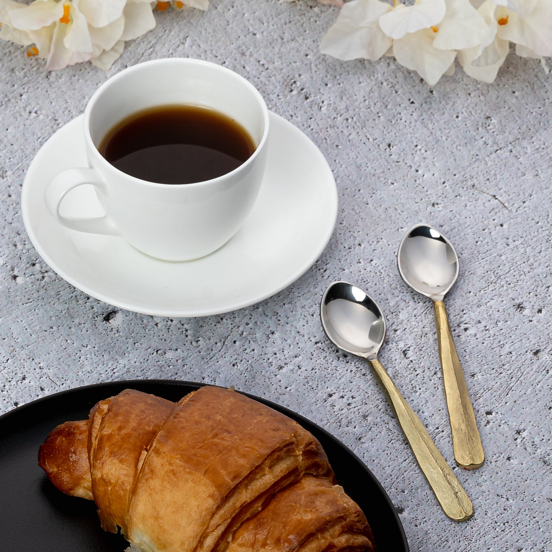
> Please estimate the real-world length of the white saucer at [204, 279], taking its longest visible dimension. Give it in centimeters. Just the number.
13.6
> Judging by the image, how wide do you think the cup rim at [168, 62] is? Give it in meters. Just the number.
0.079
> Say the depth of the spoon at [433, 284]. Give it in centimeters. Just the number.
47.3
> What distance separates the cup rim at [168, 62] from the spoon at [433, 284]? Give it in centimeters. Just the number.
15.9
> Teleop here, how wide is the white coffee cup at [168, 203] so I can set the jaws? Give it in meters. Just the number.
0.083
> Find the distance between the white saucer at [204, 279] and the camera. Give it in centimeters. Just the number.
44.6
